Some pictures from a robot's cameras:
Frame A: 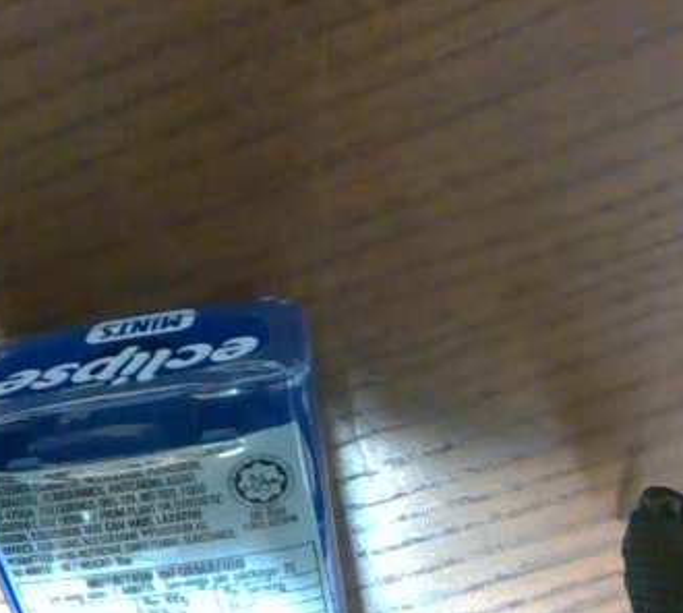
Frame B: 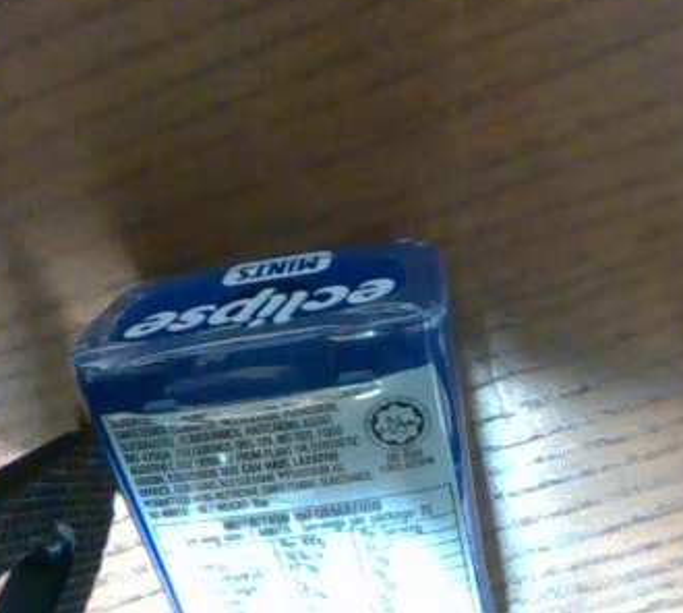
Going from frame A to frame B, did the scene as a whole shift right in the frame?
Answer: yes
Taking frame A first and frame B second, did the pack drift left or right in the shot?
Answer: right
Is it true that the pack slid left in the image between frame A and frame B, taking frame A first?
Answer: no
